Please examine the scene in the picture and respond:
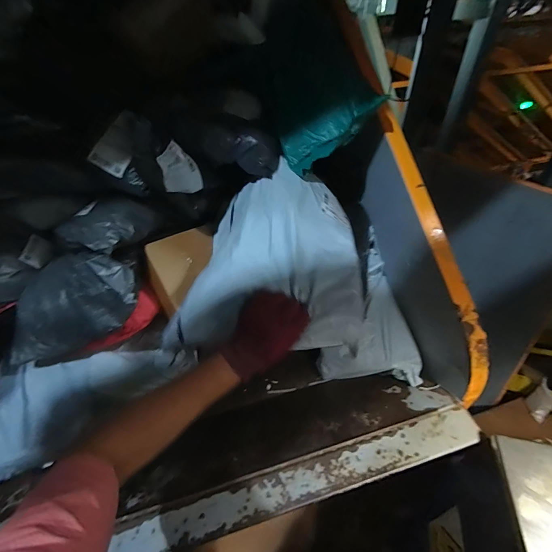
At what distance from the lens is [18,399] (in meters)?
0.62

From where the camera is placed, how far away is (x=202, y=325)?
502mm

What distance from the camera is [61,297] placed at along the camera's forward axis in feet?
1.99

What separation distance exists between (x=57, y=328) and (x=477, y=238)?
1.49 m

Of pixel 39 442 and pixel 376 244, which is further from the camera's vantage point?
pixel 376 244

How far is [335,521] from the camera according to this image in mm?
1057

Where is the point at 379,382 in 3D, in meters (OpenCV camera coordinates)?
(0.228, 0.233, 0.683)

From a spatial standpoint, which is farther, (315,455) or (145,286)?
(145,286)

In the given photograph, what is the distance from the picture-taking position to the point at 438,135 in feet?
7.90

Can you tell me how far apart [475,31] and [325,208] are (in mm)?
2365

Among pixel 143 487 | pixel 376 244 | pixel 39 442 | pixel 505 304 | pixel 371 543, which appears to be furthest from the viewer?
pixel 505 304

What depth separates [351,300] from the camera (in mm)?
452

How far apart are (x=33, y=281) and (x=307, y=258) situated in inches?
24.19

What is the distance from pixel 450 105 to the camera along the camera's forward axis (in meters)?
2.32

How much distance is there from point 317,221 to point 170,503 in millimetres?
529

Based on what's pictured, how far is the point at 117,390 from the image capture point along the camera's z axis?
2.134 feet

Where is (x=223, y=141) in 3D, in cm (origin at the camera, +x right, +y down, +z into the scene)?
(-9.8, -25.1, 58.0)

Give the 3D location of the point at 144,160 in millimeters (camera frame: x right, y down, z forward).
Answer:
(-224, -198, 530)

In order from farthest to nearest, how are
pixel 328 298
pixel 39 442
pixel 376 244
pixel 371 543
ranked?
1. pixel 371 543
2. pixel 376 244
3. pixel 39 442
4. pixel 328 298

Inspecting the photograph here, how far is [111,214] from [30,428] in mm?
438

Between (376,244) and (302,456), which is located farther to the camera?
(376,244)

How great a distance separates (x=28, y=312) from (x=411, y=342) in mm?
792

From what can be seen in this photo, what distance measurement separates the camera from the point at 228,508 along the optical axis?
0.49 meters
